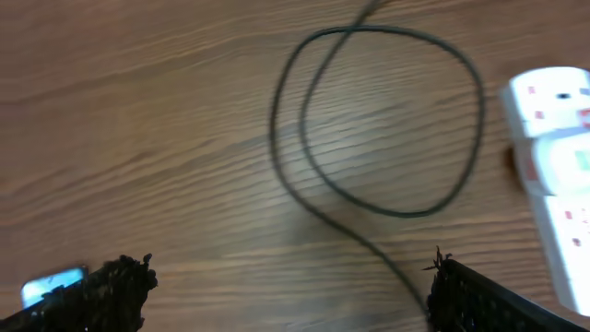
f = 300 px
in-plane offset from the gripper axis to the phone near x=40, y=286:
left by 27 centimetres / down by 18 centimetres
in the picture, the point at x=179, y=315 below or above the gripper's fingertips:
below
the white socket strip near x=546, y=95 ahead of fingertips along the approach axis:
18 centimetres
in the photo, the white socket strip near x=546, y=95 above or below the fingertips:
above
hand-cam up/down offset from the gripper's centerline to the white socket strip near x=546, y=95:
up by 2 centimetres
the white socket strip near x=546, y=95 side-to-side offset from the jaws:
right by 21 centimetres
